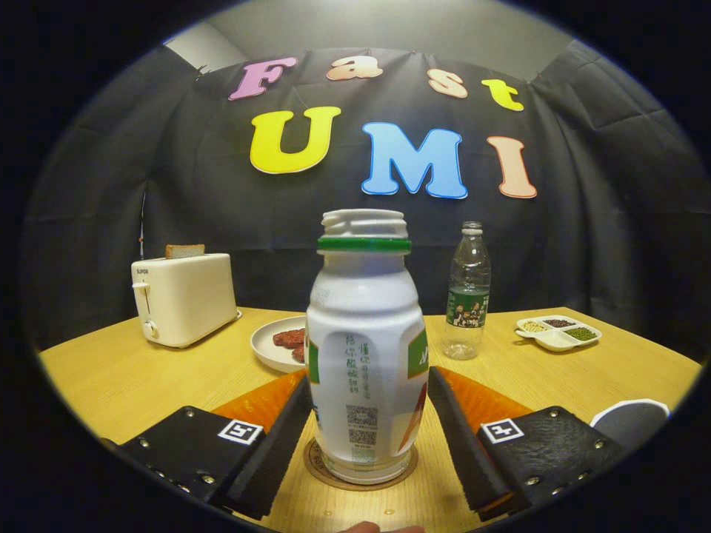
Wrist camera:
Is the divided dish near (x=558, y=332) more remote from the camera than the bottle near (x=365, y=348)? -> Yes
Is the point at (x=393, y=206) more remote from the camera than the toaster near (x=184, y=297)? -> Yes
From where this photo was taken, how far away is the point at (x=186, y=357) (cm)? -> 26.5 cm
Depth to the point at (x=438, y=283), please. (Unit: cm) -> 64.6 cm
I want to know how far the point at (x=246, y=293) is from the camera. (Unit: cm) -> 63.9 cm
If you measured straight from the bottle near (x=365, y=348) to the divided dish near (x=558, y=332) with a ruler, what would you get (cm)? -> 45.6 cm
